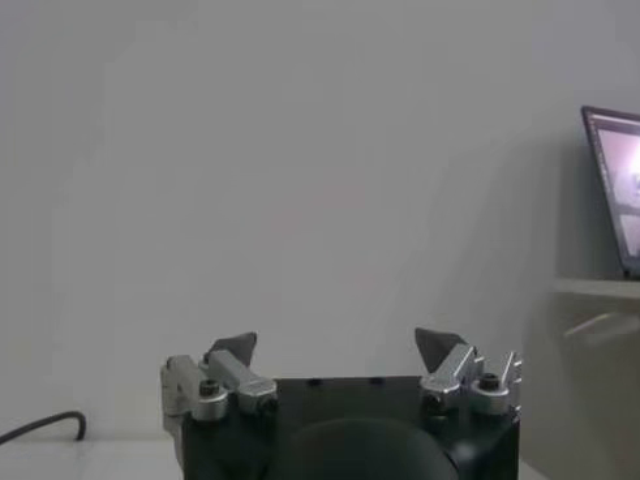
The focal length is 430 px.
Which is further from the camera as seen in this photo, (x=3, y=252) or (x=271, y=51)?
(x=271, y=51)

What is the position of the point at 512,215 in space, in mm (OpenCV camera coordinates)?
(299, -37, 661)

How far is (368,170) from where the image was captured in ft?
2.004

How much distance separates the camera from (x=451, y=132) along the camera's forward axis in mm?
644

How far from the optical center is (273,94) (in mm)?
584

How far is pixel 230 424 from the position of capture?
13.5 centimetres

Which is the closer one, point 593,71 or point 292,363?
point 292,363

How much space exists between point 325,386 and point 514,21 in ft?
2.359

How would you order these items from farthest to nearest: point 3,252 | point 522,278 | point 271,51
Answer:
point 522,278, point 271,51, point 3,252

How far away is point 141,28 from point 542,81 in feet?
1.966

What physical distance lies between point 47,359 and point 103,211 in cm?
18.7

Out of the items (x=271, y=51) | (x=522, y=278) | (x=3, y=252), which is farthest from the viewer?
(x=522, y=278)

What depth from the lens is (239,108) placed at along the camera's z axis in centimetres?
57.4

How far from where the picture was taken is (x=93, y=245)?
1.735 ft

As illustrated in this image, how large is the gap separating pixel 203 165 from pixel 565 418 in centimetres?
66.5

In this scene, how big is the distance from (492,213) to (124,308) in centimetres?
53.5

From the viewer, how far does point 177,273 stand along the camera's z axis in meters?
0.547

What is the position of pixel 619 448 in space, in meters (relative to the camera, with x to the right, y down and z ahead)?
(0.490, 0.340, 0.681)

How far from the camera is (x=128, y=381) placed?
52.6 cm

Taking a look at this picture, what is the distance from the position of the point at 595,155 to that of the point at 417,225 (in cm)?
29.1

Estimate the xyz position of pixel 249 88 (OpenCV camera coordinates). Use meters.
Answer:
(-0.094, -0.203, 0.578)

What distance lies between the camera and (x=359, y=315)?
59.7 centimetres

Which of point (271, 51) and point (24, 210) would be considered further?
point (271, 51)
